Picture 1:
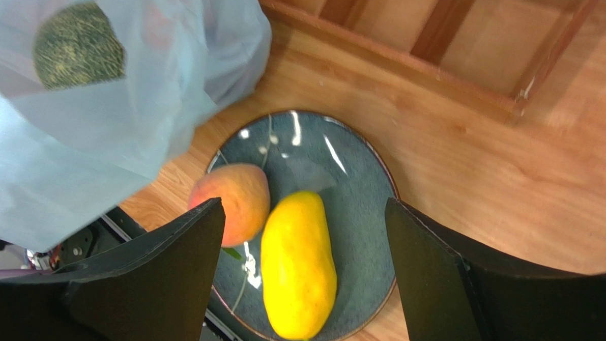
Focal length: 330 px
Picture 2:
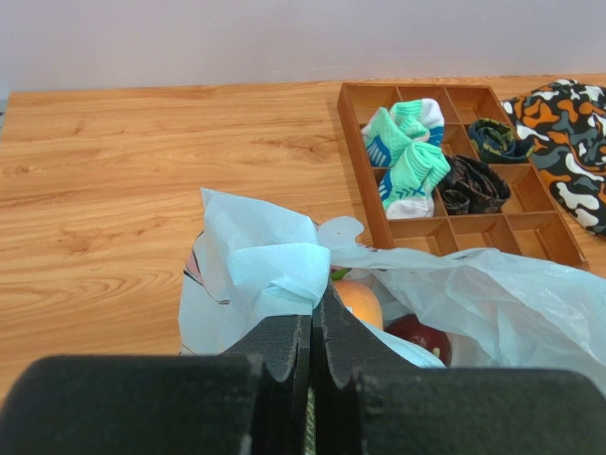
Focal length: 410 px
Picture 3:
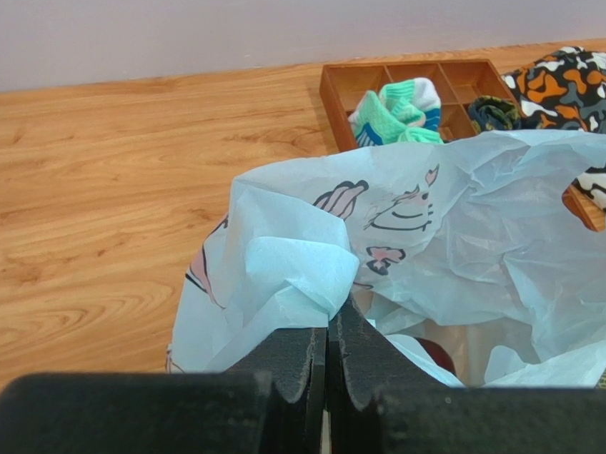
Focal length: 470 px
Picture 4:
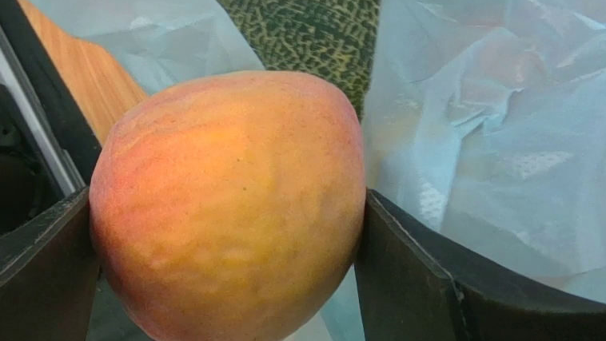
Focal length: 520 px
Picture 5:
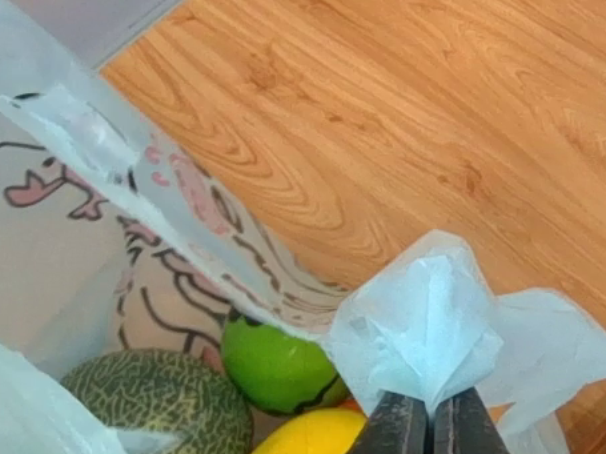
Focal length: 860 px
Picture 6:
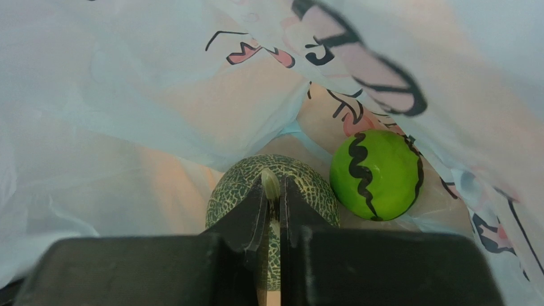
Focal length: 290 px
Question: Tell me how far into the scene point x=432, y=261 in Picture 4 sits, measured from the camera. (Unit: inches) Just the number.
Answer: 3.8

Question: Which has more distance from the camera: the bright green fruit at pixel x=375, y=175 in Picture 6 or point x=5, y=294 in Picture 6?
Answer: point x=5, y=294 in Picture 6

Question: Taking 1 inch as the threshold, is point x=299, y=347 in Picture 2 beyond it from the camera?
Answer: yes

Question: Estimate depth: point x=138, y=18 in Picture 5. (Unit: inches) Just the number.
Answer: 30.7

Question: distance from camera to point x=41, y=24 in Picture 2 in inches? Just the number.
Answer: 21.2

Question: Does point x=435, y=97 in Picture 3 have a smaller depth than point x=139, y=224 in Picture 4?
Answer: no

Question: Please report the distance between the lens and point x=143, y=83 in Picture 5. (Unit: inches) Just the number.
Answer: 27.3

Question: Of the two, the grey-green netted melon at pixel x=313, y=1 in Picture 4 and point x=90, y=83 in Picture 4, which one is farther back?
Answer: point x=90, y=83 in Picture 4

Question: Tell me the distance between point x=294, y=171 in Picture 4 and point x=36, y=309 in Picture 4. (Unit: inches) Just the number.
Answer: 2.3

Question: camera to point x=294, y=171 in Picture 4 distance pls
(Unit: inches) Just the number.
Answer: 4.4

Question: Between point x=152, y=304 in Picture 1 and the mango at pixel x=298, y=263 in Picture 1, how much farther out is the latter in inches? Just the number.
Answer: 6.8

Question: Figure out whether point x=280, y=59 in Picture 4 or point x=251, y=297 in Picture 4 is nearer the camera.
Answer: point x=251, y=297 in Picture 4

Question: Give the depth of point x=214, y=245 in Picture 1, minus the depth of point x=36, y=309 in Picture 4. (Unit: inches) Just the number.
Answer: 1.6

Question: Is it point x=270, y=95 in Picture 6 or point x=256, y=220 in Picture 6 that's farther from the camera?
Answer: point x=270, y=95 in Picture 6

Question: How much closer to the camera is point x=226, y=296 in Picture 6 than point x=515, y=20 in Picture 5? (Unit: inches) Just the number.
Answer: 24.0

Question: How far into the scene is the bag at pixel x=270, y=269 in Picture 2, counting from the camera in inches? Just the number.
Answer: 5.0

